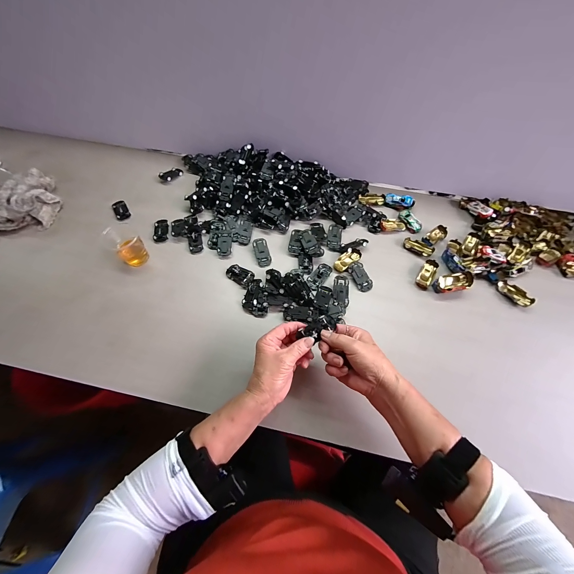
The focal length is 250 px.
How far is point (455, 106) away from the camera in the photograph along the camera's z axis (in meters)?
1.033

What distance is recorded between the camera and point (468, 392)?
52.8cm

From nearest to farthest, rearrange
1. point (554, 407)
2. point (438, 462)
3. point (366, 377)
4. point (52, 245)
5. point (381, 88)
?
point (438, 462)
point (366, 377)
point (554, 407)
point (52, 245)
point (381, 88)

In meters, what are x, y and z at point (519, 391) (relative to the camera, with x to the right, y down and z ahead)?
(0.461, 0.209, 0.499)

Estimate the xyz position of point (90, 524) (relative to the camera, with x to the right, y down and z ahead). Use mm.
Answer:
(-209, 254, 268)

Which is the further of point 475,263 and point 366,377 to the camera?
point 475,263

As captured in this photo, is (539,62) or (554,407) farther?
(539,62)

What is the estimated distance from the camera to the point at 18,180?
1.844ft

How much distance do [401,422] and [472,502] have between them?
0.287 feet

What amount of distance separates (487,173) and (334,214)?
0.896m

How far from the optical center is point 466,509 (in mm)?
254

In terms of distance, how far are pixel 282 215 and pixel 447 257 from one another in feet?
1.192

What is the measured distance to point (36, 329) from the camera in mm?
480

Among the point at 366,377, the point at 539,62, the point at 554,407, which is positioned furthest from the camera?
the point at 539,62

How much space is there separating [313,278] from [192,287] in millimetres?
248

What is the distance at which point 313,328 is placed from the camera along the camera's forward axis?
0.380 m

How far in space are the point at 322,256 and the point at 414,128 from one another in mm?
1015

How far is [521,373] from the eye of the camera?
507 mm

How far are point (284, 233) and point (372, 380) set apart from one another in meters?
0.368

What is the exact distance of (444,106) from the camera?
103.9cm

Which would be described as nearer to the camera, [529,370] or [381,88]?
[529,370]

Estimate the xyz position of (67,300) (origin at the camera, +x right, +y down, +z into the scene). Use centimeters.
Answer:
(-44.6, 2.7, 50.9)

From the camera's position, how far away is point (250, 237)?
1.842 feet
